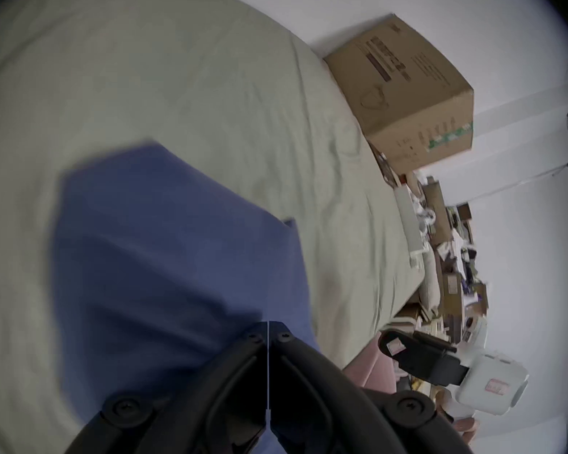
How far is point (291, 105) away from point (421, 213)? [cm]
Answer: 72.5 centimeters.
How far is point (108, 208) away from point (375, 344)? [cm]
Answer: 43.0 centimeters.
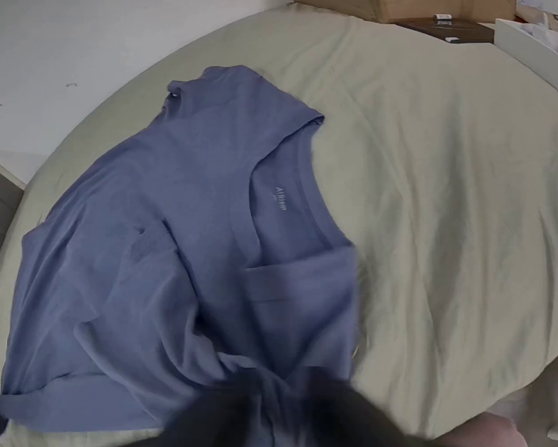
How far is point (245, 135) away from point (197, 363)? [cm]
Answer: 22.7 centimeters.
How far is point (313, 309) away from point (488, 246)? [cm]
Answer: 13.6 centimeters.
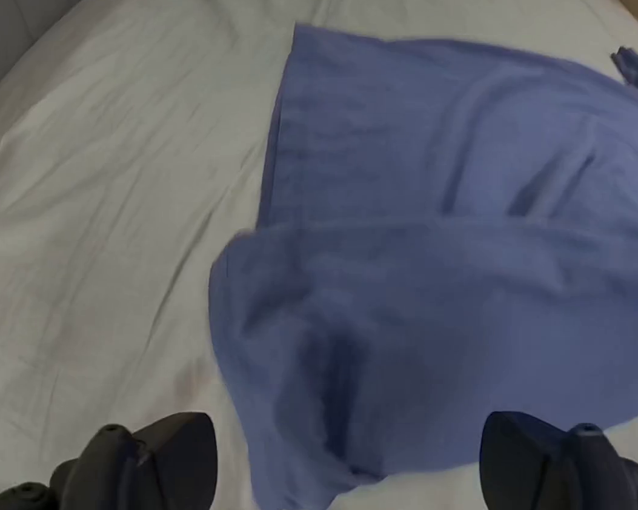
How far is point (588, 95) away from point (445, 372)? [cm]
Answer: 35.8 centimeters.
How far is point (437, 267) away from point (513, 121)? [cm]
Answer: 17.1 centimeters.
